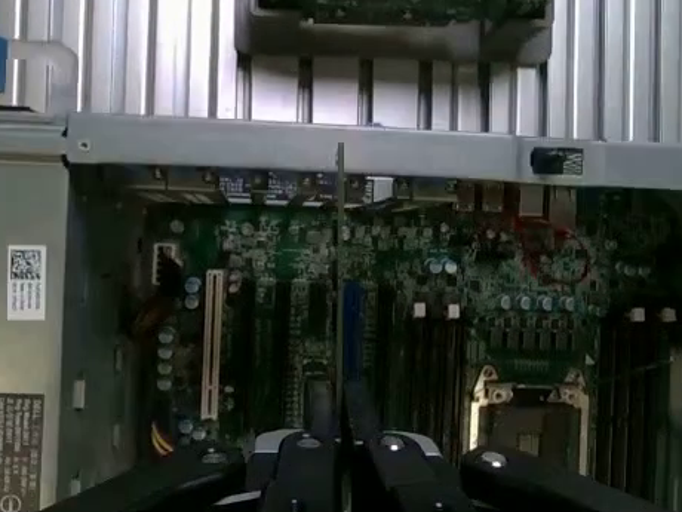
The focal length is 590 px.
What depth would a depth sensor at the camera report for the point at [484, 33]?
0.379 meters
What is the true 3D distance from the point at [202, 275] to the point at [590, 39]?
0.302 meters
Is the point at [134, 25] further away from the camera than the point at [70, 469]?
yes
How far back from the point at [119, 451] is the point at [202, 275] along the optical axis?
0.047 meters
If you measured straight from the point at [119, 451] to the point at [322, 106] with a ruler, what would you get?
0.237 meters
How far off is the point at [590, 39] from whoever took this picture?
0.402 meters
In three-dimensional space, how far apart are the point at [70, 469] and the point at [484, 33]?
0.339 meters
